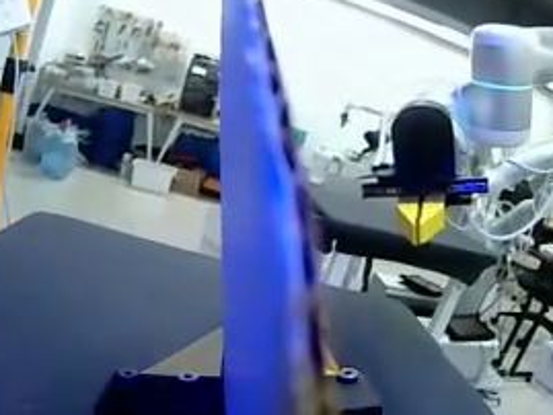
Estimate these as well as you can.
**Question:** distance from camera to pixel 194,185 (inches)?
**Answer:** 165.8in

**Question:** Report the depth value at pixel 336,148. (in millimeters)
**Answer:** 4836mm

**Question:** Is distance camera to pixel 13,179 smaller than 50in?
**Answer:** no

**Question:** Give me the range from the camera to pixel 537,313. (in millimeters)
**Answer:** 2469mm

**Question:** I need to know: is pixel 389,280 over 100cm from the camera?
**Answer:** yes

